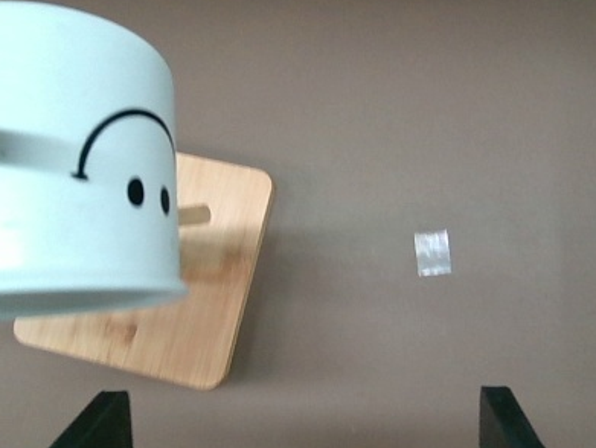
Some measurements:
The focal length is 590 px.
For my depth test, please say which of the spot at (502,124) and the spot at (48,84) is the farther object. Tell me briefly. The spot at (502,124) sits farther back.
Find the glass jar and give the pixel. I can't find the glass jar in this picture.
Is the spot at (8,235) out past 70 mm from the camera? yes
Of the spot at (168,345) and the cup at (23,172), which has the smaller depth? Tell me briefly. It looks like the cup at (23,172) is nearer.
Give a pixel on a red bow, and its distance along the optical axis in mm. I don't see the red bow anywhere in the frame.
